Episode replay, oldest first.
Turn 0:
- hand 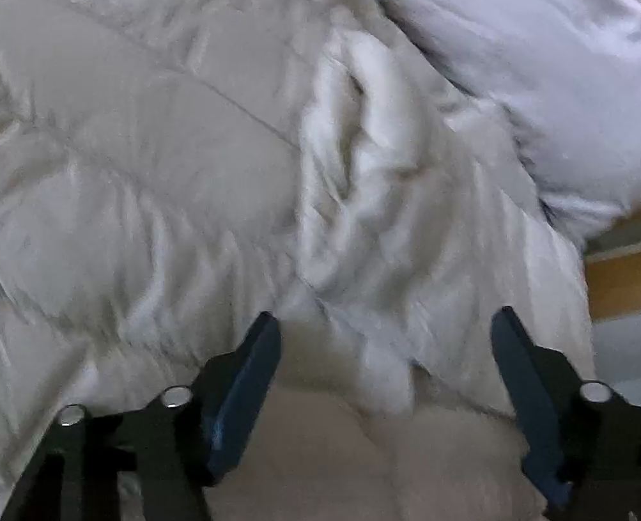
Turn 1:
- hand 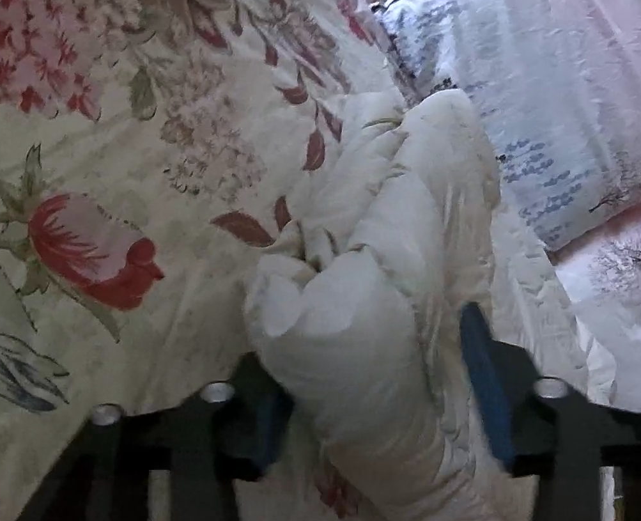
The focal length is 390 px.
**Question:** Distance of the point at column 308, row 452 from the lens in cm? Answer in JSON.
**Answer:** {"answer_cm": 13.6}

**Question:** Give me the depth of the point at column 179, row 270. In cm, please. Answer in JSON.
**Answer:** {"answer_cm": 12.2}

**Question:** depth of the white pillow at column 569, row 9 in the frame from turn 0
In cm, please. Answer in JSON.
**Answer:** {"answer_cm": 17.6}

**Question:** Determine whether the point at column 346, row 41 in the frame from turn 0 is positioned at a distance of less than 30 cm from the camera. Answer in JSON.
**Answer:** {"answer": true}

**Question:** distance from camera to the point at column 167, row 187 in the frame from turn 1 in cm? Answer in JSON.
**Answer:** {"answer_cm": 12.7}

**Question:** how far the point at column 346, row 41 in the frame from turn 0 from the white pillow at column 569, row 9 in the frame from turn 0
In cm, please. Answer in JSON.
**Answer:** {"answer_cm": 16.3}

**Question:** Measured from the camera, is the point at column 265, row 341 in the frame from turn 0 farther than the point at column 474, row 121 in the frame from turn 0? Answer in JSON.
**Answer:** {"answer": false}

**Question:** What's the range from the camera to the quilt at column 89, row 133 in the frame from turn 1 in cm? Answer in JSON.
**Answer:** {"answer_cm": 10.5}

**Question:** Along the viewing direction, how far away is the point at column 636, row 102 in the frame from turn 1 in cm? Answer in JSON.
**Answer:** {"answer_cm": 32.0}

